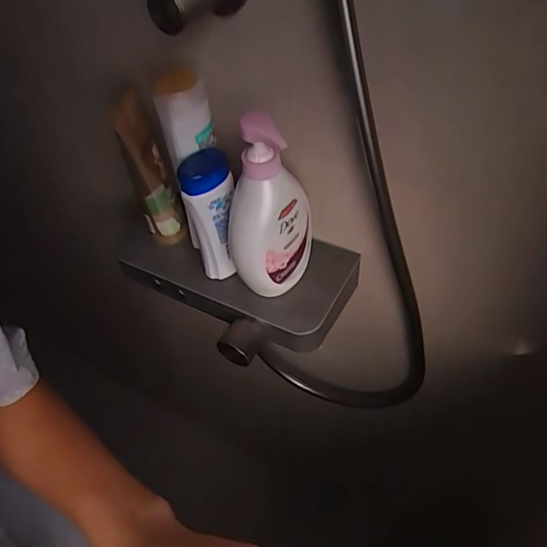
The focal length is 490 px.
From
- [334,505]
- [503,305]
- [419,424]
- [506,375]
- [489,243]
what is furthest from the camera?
[334,505]

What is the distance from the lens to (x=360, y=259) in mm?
607

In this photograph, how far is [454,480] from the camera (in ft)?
2.367

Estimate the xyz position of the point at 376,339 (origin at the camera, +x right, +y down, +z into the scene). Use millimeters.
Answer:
(152, 97, 717)

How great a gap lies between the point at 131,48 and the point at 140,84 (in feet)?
0.121

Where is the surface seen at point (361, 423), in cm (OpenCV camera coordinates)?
(14.4, 24.6, 79.8)

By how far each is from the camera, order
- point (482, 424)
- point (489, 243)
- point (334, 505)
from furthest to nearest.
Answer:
point (334, 505) > point (482, 424) > point (489, 243)

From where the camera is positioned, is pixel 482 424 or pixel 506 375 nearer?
pixel 506 375

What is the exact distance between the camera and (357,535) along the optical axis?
799mm

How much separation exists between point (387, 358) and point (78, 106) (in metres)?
0.563

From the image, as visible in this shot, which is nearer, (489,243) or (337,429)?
(489,243)

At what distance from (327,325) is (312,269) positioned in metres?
0.069

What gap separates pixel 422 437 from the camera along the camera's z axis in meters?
0.736

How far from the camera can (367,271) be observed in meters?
0.619

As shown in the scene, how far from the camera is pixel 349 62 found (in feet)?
1.271

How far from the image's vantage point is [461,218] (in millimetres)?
429

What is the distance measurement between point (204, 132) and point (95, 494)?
1.116ft

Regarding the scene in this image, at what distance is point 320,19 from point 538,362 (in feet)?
1.477

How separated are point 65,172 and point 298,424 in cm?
55.8

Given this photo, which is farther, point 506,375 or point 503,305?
point 506,375

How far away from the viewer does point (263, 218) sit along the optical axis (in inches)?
18.91

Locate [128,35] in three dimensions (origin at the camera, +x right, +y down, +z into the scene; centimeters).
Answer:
(-14.8, -24.2, 49.4)

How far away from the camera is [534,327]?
53.3 centimetres
